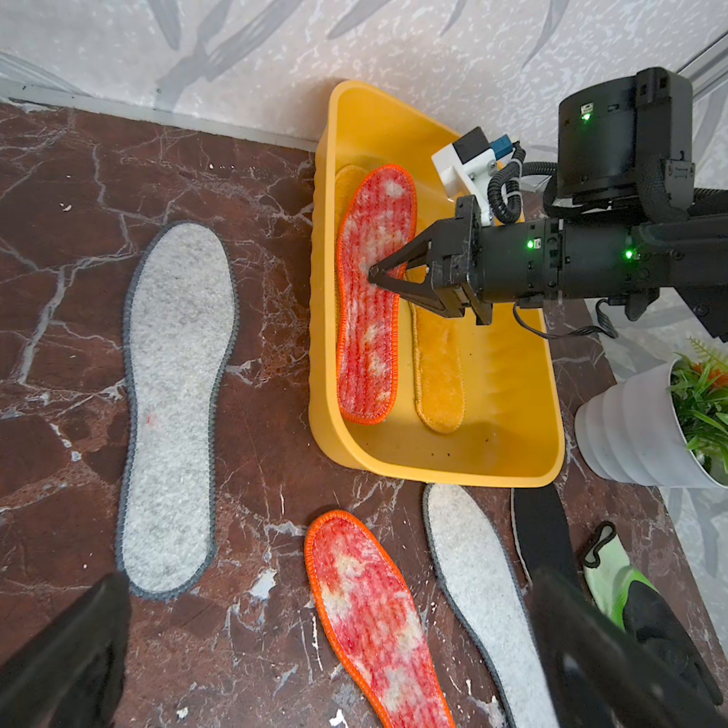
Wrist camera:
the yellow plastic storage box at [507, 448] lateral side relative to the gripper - right
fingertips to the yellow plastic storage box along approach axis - 26.9 cm
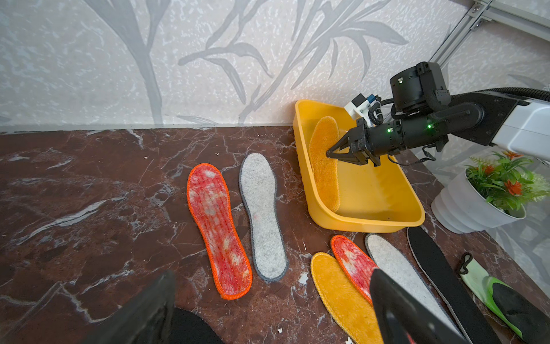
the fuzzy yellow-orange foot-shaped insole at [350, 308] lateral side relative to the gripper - right
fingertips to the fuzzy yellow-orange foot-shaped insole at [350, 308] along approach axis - 11.8 cm
